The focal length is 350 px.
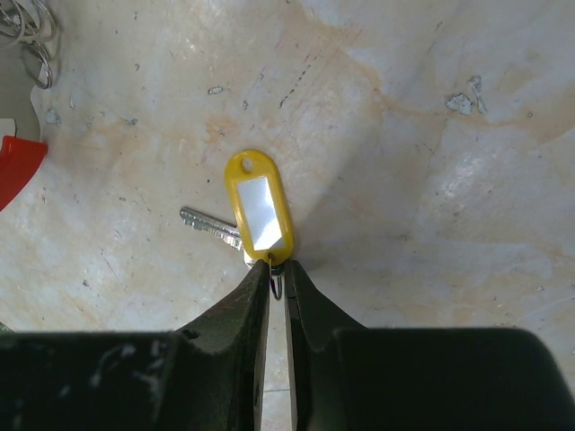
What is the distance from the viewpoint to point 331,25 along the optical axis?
0.373ft

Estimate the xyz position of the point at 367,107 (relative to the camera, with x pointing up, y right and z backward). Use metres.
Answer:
(0.038, 0.027, -0.120)

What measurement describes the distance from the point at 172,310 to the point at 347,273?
9.6cm

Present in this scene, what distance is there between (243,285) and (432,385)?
0.084m

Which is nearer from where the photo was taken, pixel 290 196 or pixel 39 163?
pixel 290 196

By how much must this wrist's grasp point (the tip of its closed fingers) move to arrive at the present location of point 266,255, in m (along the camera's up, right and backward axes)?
(0.004, -0.005, -0.001)

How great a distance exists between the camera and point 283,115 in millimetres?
129

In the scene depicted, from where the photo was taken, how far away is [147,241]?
170 millimetres

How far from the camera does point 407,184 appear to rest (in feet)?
0.410

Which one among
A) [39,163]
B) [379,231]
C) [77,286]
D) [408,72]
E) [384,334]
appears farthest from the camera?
[77,286]

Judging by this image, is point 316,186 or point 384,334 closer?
point 384,334

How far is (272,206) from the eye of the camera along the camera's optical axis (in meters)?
0.142

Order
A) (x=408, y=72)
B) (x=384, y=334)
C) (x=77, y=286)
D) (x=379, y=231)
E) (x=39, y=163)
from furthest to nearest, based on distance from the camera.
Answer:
(x=77, y=286), (x=39, y=163), (x=379, y=231), (x=408, y=72), (x=384, y=334)

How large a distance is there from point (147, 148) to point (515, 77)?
0.137 meters

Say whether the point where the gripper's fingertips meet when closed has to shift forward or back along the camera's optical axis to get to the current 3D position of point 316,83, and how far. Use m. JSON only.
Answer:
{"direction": "back", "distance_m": 0.028}

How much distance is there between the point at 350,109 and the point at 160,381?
0.109m

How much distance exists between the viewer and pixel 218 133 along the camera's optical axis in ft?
0.456

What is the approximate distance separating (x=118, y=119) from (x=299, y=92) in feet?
0.267

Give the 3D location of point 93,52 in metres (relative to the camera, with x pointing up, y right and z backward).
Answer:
(0.068, -0.079, -0.142)

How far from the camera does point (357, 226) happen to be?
0.447ft

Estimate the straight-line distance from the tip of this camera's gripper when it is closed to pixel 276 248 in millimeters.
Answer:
8

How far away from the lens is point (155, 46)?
13.3 cm

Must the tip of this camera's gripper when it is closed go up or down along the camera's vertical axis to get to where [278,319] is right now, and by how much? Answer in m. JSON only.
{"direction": "down", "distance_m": 0.027}

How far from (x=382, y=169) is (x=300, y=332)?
7.2 centimetres

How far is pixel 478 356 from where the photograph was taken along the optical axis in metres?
0.033

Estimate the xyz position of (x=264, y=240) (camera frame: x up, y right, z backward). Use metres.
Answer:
(-0.009, -0.010, -0.148)

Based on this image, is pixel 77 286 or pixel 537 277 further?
pixel 77 286
